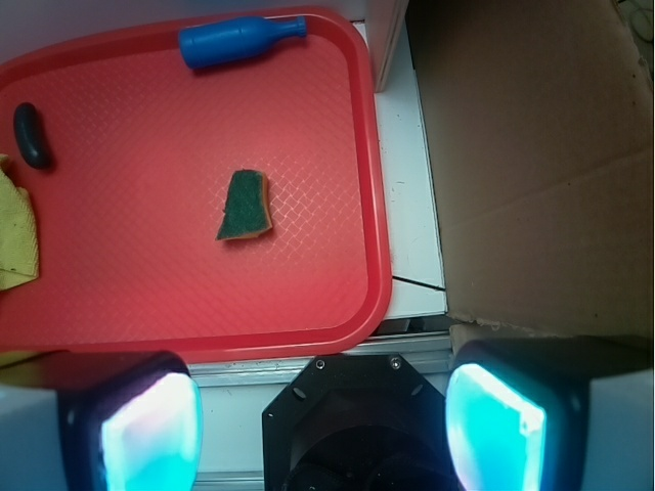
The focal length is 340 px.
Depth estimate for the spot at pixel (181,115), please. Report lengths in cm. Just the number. 31.3
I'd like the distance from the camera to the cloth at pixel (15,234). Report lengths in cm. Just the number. 29.3
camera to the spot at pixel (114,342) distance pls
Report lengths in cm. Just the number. 30.0
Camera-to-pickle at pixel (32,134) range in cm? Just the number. 30.1
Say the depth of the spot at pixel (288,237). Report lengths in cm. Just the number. 30.3
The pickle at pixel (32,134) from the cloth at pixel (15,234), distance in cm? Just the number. 9.7
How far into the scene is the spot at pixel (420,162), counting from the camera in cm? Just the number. 30.4
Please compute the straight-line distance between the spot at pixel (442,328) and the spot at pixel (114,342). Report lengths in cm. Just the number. 29.8
